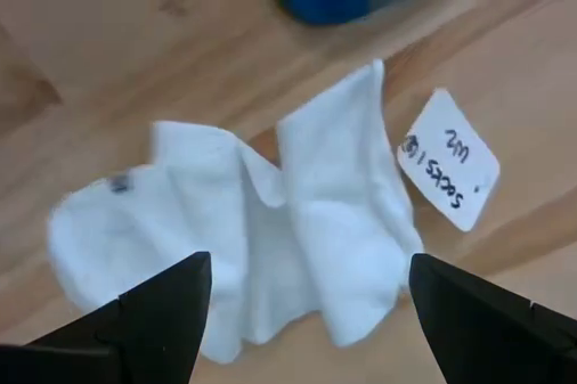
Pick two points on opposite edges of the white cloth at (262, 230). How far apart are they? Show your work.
Actual size ≈ 13.4 cm
Endpoints: (64, 287), (405, 190)
Size in pixels = √((405 − 64)² + (287 − 190)²) = 355 px
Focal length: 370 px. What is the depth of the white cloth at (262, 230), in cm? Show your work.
Distance = focal length × actual size ÷ size in pixels = 370 × 13.4 ÷ 355 = 14.0 cm
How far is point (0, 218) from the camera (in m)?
0.14
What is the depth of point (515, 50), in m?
0.15
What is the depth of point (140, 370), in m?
0.06
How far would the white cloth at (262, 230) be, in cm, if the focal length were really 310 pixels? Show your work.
Distance = focal length × actual size ÷ size in pixels = 310 × 13.4 ÷ 355 = 11.7 cm
